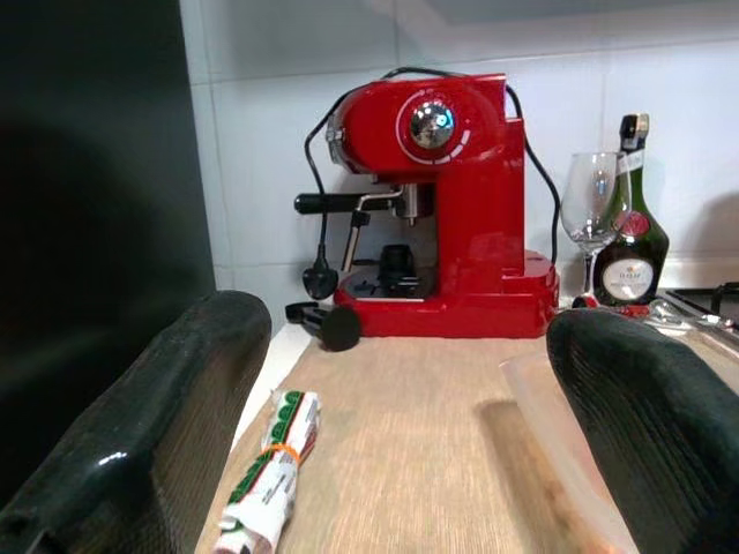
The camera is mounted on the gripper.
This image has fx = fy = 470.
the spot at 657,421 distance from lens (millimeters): 66
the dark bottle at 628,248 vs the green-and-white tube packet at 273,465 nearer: green-and-white tube packet
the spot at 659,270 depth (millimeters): 582
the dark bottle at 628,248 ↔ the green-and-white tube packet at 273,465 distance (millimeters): 506
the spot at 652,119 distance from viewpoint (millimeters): 636
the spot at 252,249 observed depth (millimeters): 754
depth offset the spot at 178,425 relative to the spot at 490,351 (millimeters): -424
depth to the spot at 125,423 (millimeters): 58
